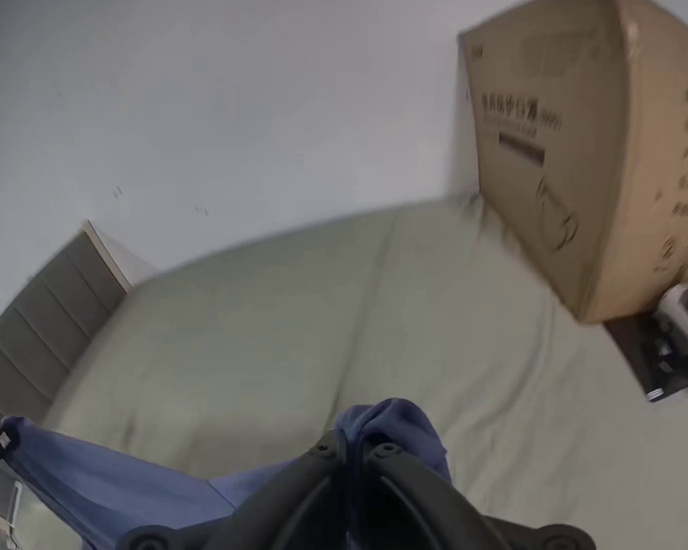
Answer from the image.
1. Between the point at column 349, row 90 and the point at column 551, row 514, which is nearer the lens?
The point at column 551, row 514
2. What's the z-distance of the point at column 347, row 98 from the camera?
73.5 cm
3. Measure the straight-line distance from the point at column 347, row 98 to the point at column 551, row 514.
96.7 cm
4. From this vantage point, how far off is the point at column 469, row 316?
43.7 cm
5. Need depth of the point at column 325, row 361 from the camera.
44.4 cm
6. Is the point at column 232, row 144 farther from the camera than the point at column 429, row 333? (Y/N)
Y
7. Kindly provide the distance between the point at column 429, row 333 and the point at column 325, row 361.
17.2 cm
